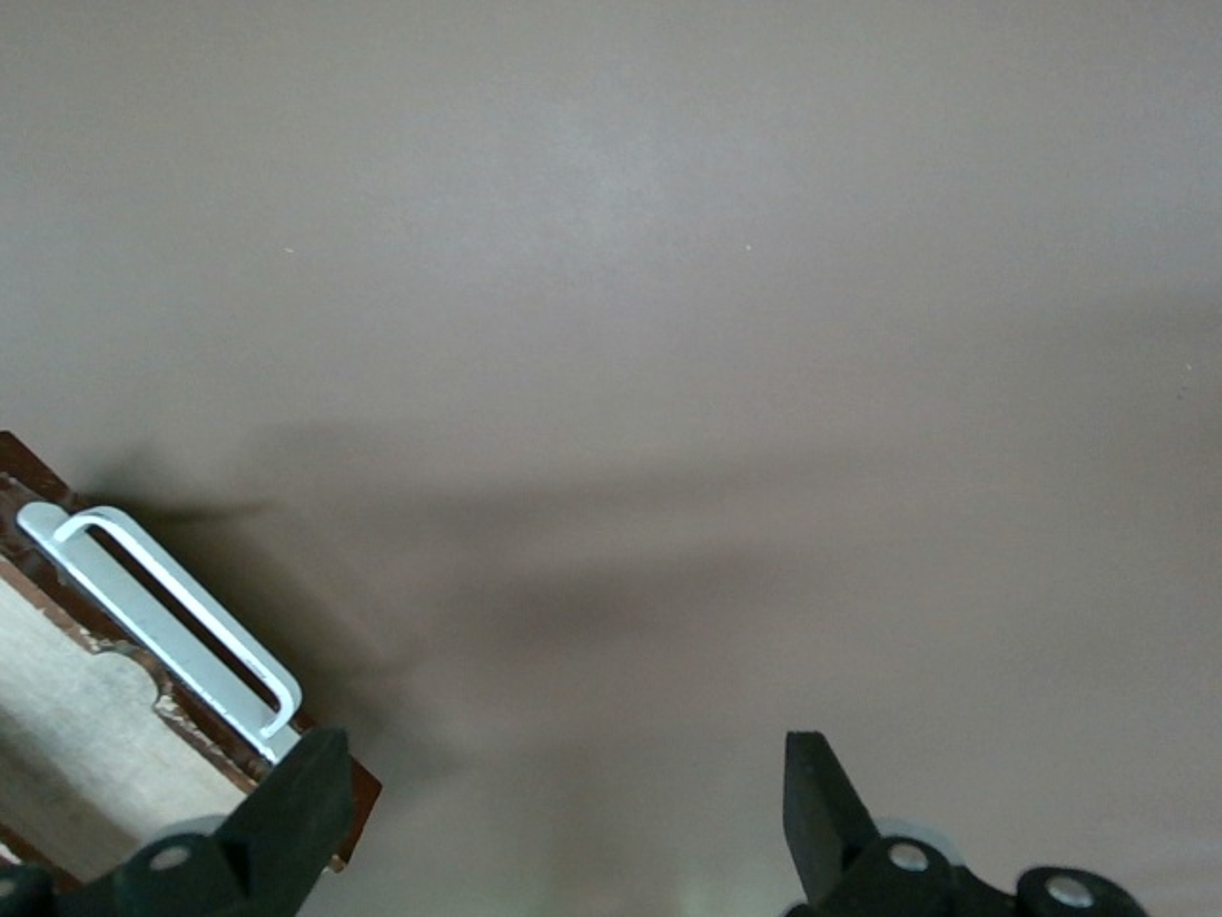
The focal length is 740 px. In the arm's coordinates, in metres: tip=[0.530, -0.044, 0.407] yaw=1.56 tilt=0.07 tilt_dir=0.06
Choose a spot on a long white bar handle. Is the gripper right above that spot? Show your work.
Long white bar handle: pixel (168, 625)
Where the gripper would land: (594, 411)
Offset right in the picture ≈ -0.261 m
Offset up in the picture ≈ -0.107 m
Picture right, in the arm's axes = (cos(yaw), sin(yaw)) = (cos(1.56), sin(1.56)) = (0.011, 1.000)
Picture up, in the arm's axes = (-sin(yaw), cos(yaw)) = (-1.000, 0.011)
Move = offset right · picture right + offset up · picture up = -0.261 · (0.011, 1.000) + (-0.107) · (-1.000, 0.011) = (0.104, -0.262) m
Target = tip + move = (0.530, -0.044) + (0.104, -0.262) = (0.634, -0.306) m
Distance to move = √(0.104² + (-0.262)²) = 0.282 m
Lined up (within 0.02 m)? 0.282 ≥ 0.02, so no
